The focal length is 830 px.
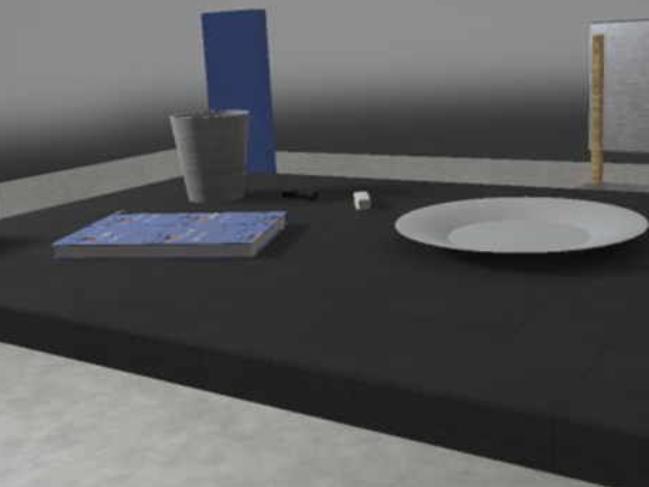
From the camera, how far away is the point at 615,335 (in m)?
0.458

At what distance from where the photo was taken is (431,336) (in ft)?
1.549

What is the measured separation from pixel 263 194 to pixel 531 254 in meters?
0.412

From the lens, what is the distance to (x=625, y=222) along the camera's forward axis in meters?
0.658

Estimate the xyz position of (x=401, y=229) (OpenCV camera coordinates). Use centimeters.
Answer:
(6.2, -1.1, 66.6)

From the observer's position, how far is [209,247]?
26.58 inches

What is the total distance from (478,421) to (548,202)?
396 mm

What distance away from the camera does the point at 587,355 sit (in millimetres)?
433

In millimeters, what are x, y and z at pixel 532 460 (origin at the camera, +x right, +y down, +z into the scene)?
(95, 99, 380)

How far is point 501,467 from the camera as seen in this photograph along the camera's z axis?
5.359ft

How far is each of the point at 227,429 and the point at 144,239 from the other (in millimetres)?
1241

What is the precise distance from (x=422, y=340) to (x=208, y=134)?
484 millimetres

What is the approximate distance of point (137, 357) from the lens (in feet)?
1.690

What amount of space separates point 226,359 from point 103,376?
1841mm

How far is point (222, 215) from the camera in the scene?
780mm

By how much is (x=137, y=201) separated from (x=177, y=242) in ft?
0.929

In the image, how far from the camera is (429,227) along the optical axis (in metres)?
0.691

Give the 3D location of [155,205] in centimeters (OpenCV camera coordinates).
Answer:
(-18.6, -4.2, 91.5)
